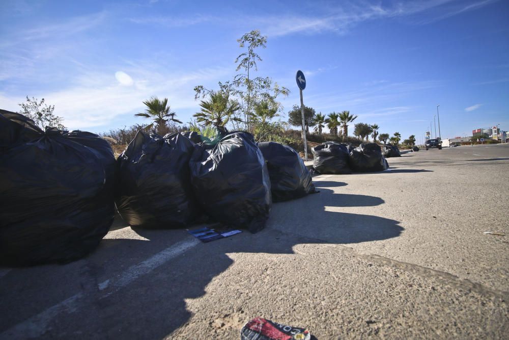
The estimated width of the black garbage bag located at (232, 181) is 0.7 m.
